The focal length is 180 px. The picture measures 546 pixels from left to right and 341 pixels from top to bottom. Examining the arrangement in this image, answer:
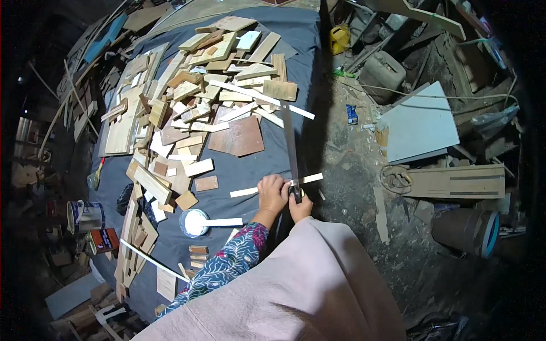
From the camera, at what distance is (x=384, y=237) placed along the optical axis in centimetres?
109.7

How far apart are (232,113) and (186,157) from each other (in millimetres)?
217

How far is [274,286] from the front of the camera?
25.3 centimetres

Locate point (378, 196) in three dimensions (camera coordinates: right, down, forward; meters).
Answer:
(0.855, 0.184, 1.126)

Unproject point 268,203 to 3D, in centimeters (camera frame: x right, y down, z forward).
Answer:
(0.6, 8.5, 47.1)

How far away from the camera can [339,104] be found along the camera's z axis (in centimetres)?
124.0

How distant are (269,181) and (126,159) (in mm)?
721

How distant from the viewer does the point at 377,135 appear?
1112 millimetres

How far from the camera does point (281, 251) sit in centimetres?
36.8

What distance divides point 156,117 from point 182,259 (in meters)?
0.531

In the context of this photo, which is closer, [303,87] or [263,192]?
[263,192]

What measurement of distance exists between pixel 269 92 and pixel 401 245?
59.80 inches

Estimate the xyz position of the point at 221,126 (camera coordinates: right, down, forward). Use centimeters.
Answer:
(-14.4, -14.5, 53.0)

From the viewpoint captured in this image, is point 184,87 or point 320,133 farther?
point 320,133

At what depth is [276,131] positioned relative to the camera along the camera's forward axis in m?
0.524

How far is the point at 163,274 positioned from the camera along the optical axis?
52.3cm

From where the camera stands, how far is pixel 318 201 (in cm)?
120.9

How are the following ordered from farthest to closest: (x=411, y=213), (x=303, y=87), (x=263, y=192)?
(x=411, y=213) > (x=303, y=87) > (x=263, y=192)

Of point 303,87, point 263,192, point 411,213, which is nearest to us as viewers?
point 263,192

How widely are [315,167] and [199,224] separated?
918mm

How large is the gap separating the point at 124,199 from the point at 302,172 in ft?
3.561

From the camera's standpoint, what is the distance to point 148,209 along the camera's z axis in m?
0.569
